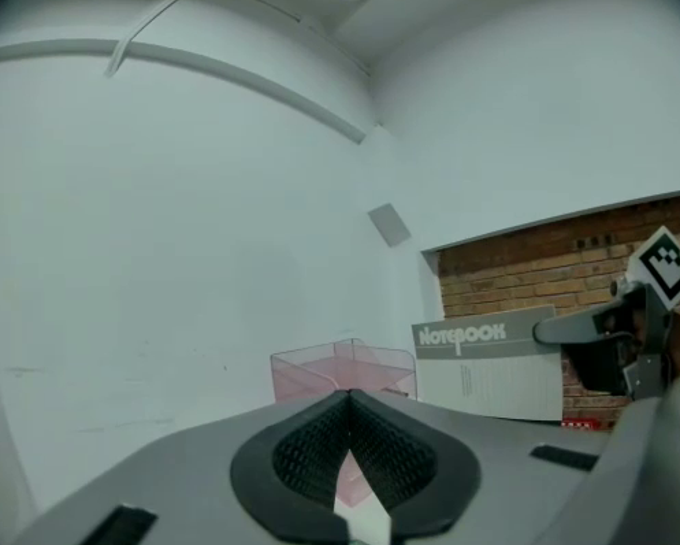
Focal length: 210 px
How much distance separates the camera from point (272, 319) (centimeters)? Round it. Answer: 60 cm from the camera.
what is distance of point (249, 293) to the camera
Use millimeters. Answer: Roughly 567 mm from the viewpoint.
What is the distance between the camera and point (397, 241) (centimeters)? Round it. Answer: It's roughly 104 cm from the lens.
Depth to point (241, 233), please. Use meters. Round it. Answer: I'd estimate 0.59 m.
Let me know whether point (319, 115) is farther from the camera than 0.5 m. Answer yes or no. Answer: yes
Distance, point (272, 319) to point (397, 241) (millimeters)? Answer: Approximately 733 mm.
